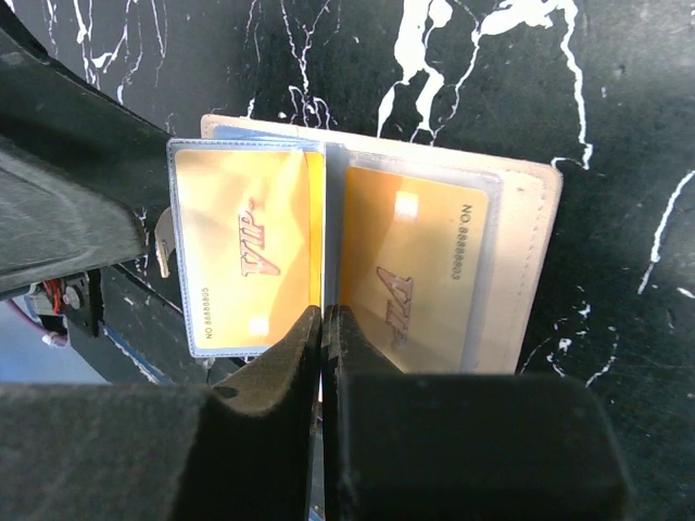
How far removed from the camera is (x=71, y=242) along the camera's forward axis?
96 mm

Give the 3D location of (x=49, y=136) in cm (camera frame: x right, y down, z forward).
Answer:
(-11.1, -4.8, 15.7)

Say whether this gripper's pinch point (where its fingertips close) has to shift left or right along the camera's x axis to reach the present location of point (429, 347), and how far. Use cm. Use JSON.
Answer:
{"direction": "right", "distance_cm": 3.8}

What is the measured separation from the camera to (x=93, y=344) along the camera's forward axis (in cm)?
36.3

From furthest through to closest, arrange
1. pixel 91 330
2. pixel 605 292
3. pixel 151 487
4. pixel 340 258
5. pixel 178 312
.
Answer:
1. pixel 91 330
2. pixel 178 312
3. pixel 340 258
4. pixel 605 292
5. pixel 151 487

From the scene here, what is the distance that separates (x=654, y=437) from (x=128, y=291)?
307mm

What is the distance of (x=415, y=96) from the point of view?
14.1cm

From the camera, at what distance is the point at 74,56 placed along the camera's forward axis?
250 mm

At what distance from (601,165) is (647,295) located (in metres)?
0.039

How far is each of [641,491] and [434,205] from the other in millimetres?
115

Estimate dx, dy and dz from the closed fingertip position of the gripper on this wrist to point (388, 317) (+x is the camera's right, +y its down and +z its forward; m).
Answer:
(0.023, 0.003, 0.014)

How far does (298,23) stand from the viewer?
15.8 cm

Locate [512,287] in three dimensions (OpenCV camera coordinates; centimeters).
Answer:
(5.2, 0.7, 13.5)

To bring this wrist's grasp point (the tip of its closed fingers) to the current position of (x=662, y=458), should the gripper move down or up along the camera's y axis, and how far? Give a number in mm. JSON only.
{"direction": "down", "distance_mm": 43}

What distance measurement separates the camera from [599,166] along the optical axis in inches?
4.62

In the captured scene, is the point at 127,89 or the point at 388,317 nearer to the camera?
the point at 388,317

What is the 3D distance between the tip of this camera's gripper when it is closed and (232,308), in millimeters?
33

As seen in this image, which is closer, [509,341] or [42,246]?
[42,246]

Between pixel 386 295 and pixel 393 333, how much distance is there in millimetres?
15

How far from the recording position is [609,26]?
4.23 inches

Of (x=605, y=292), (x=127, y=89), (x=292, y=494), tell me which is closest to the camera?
(x=292, y=494)

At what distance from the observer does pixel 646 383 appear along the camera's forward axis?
0.127 m

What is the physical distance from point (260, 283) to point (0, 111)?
114mm

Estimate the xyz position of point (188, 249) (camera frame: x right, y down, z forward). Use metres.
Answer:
(-0.053, -0.005, 0.142)

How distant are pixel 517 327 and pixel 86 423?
0.131m

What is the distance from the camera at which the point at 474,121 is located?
133 mm
